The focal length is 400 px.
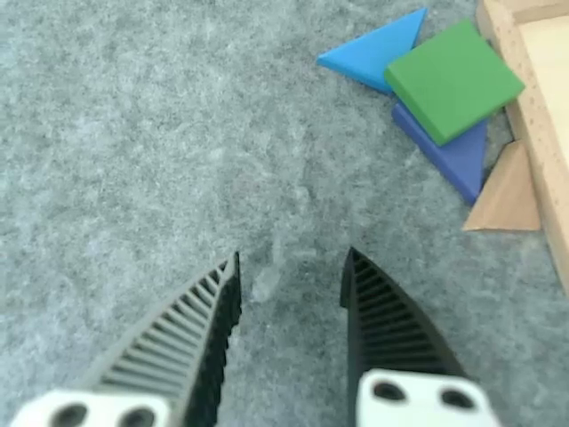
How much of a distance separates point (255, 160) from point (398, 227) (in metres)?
0.060

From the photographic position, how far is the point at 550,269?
14.4 cm

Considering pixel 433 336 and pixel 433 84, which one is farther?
pixel 433 84

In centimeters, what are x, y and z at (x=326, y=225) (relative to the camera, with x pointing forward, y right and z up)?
(15.0, 1.6, -0.4)

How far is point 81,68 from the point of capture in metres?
0.169

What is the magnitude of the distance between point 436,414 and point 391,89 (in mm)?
120

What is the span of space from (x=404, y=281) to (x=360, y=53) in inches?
3.44

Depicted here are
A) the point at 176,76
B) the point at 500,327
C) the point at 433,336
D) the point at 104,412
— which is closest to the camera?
the point at 104,412

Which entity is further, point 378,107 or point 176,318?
point 378,107

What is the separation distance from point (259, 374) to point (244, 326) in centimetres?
1.7

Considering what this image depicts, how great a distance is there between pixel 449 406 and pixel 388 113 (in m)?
0.114

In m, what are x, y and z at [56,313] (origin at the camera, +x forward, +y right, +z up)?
(0.147, -0.083, -0.036)

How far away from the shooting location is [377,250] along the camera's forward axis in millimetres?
148

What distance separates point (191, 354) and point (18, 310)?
3.87 inches

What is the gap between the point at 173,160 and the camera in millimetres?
159

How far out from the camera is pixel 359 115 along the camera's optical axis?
0.524 feet

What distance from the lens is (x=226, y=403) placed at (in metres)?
0.138

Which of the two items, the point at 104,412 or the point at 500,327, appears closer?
the point at 104,412

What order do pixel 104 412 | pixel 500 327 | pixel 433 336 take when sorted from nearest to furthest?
pixel 104 412 < pixel 433 336 < pixel 500 327

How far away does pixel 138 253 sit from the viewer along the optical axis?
15.1cm

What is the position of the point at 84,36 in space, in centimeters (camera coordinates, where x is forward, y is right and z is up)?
(17.2, -8.5, 7.6)

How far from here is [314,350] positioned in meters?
0.141

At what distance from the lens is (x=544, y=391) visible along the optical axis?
5.34 inches
